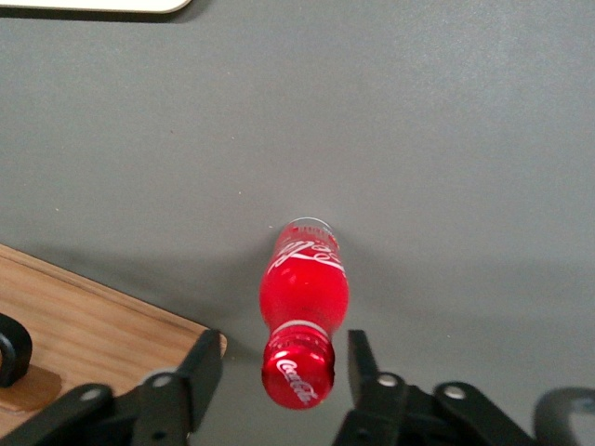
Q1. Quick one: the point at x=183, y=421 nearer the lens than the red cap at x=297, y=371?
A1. Yes.

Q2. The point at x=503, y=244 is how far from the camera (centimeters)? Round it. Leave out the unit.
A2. 31

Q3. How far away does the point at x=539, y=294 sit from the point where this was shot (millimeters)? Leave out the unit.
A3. 324

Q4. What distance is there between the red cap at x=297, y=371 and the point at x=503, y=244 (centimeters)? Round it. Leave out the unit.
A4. 26

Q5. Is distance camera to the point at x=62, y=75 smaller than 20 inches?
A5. Yes.

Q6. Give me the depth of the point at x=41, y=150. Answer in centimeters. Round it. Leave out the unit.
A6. 30

